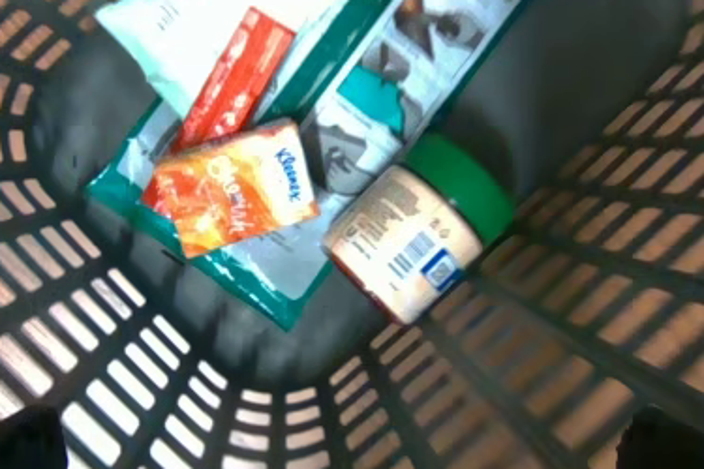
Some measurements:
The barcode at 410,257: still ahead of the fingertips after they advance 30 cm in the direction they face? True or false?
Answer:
false
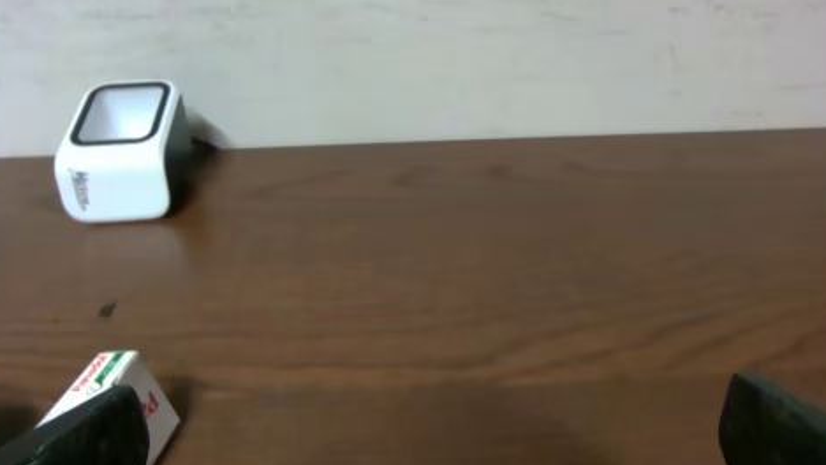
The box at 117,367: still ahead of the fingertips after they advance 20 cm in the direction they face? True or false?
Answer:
false
